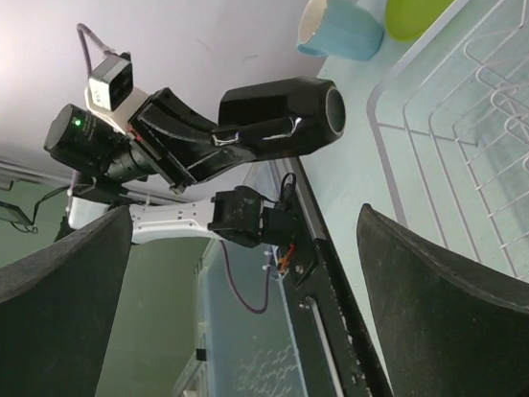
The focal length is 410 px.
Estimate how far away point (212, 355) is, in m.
0.957
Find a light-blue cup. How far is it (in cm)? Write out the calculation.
Pixel: (341, 32)
Edge pixels: (301, 15), (376, 50)
Size in the image = sqrt((376 - 301)^2 + (50 - 15)^2) = 83 px
True size ≈ 12.8 cm
Distance = focal length * true size / size in the image = 410 * 12.8 / 83 = 63.2 cm
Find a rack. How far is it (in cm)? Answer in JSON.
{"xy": [511, 100], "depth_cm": 38.7}
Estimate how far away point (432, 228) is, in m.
0.445
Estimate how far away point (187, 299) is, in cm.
121.5
